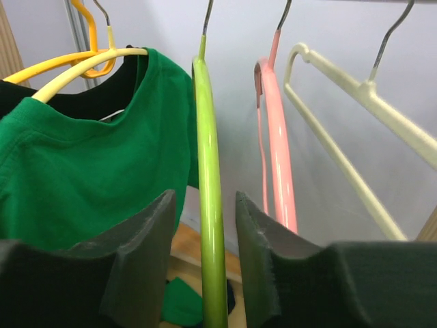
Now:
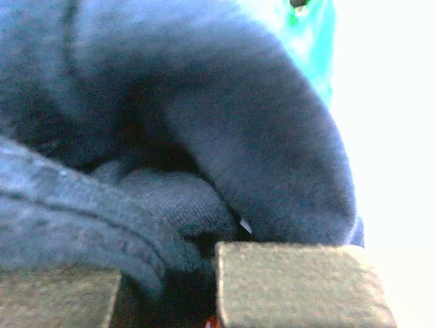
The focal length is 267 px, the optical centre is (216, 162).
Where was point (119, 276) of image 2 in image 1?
on the gripper
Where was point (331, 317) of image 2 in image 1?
on the gripper
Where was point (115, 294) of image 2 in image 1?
on the gripper
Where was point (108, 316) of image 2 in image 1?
on the gripper
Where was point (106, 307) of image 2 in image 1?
on the gripper
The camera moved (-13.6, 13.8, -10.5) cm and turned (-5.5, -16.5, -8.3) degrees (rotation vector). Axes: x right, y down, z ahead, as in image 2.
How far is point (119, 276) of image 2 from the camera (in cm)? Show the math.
Same point in image 1: it moves with the camera, so can't triangulate
Estimated depth ≈ 3.2 cm
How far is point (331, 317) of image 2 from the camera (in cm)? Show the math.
Same point in image 1: it moves with the camera, so can't triangulate
Estimated depth ≈ 2.9 cm
